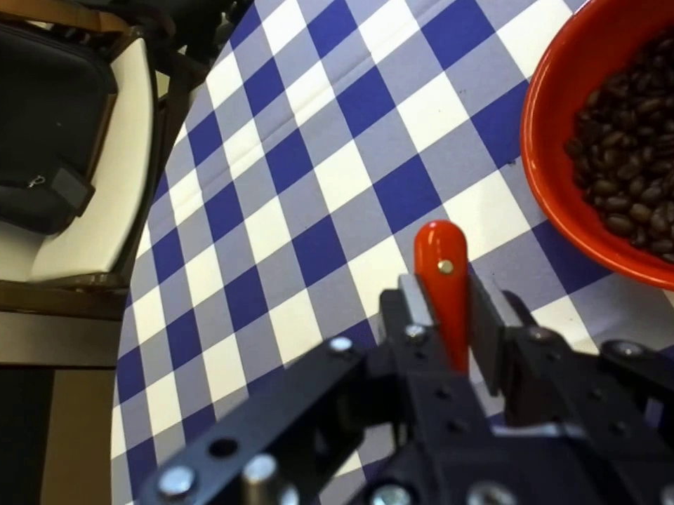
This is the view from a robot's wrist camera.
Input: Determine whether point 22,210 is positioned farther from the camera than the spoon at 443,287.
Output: yes
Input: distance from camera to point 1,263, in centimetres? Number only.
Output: 105.4
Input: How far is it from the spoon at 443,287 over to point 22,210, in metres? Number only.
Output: 0.990
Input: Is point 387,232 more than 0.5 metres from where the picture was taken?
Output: no
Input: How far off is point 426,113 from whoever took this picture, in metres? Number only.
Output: 0.358
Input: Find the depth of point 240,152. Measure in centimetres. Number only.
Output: 47.2
